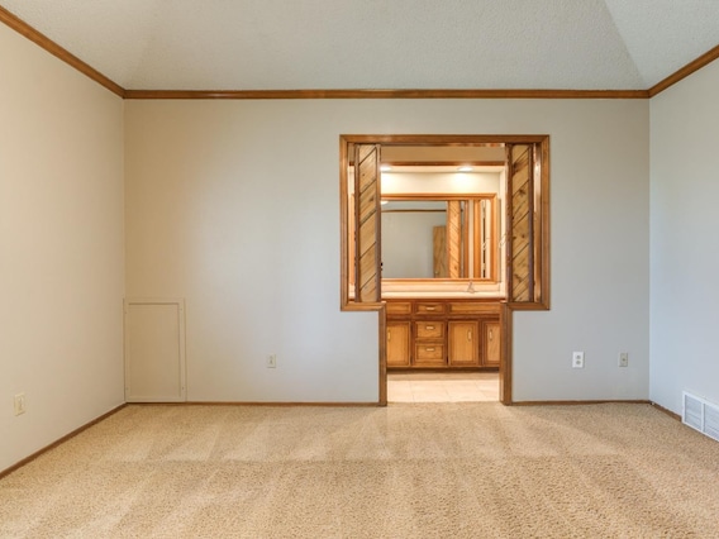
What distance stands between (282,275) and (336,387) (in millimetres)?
1000

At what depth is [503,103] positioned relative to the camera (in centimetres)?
380

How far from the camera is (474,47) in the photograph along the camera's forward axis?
341cm

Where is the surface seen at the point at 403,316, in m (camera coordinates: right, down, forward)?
(0.47, 0.51, 5.16)

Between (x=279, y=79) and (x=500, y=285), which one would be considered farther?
(x=500, y=285)

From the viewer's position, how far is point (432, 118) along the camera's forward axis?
380 cm

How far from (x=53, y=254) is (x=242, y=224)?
129 cm

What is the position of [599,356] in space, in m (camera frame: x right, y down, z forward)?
(1.94, 0.70, 3.80)

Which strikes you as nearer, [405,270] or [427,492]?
[427,492]

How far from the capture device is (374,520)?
2.16 m

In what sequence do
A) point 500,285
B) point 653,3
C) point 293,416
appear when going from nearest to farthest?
point 653,3 → point 293,416 → point 500,285

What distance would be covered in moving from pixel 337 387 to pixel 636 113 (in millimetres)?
3247

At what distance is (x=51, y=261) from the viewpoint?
3076mm

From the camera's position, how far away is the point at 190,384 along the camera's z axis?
390 cm

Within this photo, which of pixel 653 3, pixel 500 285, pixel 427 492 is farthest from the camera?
pixel 500 285

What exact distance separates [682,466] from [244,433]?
2.68 metres

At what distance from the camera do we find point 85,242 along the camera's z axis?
11.2ft

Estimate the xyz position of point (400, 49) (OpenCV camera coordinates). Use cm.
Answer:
(30, -159, 346)

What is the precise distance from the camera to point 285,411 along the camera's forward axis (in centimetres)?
372

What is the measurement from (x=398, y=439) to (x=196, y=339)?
5.98 ft

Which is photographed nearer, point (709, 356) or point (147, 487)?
point (147, 487)

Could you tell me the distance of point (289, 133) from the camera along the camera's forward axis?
3.84 meters

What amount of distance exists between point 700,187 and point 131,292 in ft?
14.0
